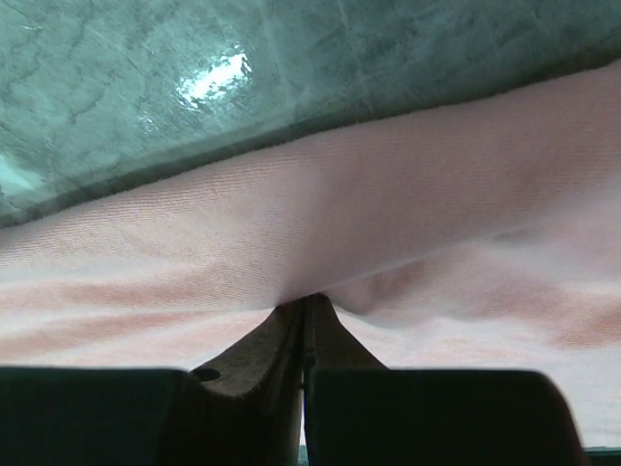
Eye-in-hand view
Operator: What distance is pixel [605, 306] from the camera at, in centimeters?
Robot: Approximately 13.3 cm.
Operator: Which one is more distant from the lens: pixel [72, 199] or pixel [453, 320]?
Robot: Pixel [453, 320].
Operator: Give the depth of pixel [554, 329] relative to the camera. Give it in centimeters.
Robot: Approximately 14.5 cm.
